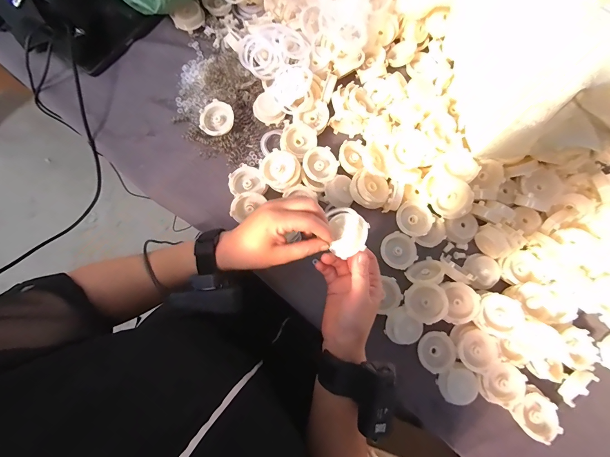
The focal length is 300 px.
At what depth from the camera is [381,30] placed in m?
0.506

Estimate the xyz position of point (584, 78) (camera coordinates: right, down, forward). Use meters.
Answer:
(0.287, -0.154, 0.305)

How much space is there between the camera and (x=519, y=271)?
446 mm

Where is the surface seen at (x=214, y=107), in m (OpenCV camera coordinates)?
(-0.143, -0.191, 0.467)

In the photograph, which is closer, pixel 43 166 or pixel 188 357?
pixel 188 357

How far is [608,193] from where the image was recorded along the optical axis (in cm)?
42.6

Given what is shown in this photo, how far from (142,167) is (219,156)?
0.394 feet

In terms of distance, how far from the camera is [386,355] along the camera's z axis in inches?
16.82

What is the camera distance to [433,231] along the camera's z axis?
0.462 m

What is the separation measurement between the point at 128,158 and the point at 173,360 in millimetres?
319

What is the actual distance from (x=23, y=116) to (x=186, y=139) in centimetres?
124.4

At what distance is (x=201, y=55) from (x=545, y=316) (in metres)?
0.684

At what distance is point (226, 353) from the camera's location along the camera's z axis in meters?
0.455

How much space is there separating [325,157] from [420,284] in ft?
0.766

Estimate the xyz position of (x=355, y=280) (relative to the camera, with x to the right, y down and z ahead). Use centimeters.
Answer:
(5.3, 5.5, 31.2)

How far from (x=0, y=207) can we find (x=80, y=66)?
1.056 meters

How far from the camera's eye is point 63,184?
3.914ft

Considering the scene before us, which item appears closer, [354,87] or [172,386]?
[172,386]

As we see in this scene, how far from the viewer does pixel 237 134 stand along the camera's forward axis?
47.8 centimetres

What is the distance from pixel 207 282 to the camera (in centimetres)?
30.8

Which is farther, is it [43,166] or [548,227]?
[43,166]
